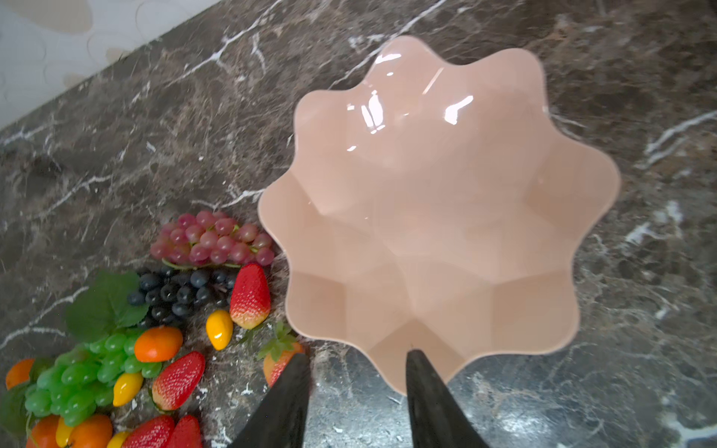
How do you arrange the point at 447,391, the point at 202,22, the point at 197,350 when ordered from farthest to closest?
the point at 202,22 → the point at 197,350 → the point at 447,391

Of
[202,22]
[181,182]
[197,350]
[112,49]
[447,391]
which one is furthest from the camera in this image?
[112,49]

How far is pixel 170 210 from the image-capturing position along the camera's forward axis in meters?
0.345

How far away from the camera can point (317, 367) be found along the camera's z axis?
0.825 feet

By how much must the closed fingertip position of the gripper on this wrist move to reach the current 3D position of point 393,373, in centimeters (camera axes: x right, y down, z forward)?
(2.5, 4.7, 7.9)

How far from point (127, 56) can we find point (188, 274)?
414mm

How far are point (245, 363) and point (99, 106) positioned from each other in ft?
1.604

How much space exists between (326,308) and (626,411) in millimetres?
233

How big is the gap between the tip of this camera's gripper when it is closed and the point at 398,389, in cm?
9.2

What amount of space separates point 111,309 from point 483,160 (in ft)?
1.366

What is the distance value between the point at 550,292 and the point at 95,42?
70.7 centimetres

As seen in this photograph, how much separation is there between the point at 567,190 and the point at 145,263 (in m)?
0.471

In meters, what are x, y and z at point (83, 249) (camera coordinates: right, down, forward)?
(-0.418, 0.038, 0.381)

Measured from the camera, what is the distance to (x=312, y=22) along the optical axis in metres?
0.332

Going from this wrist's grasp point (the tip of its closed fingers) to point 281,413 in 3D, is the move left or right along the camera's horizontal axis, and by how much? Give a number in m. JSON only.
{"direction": "left", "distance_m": 0.019}

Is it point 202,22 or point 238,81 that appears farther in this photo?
point 202,22

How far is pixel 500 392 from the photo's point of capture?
0.206 meters

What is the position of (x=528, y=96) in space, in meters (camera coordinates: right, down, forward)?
(0.125, -0.087, 0.184)

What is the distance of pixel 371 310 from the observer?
0.703 feet

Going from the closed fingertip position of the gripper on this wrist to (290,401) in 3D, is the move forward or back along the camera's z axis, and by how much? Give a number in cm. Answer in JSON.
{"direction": "back", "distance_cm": 2.3}

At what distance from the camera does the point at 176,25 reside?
0.419m

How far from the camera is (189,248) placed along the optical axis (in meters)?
0.292

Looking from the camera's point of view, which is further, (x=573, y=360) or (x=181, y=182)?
(x=181, y=182)

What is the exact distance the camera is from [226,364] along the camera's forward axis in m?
0.281

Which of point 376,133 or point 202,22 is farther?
point 202,22

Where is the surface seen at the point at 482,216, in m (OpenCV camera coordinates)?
(0.108, -0.005, 0.219)

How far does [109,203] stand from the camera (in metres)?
0.382
